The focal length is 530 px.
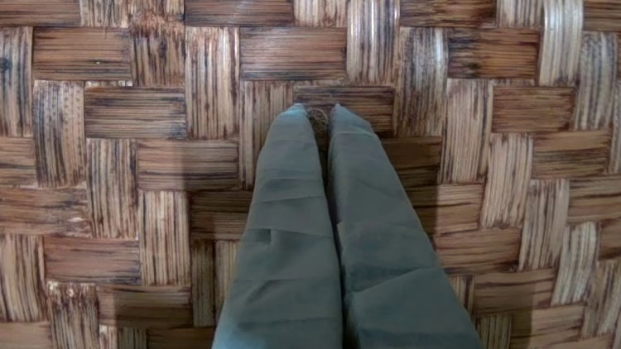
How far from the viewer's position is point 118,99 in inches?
4.69

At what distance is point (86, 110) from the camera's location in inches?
4.68

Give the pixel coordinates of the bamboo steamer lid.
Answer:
[73,76]

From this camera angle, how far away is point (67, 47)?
116 millimetres

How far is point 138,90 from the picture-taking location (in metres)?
0.12

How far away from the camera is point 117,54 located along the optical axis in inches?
4.61
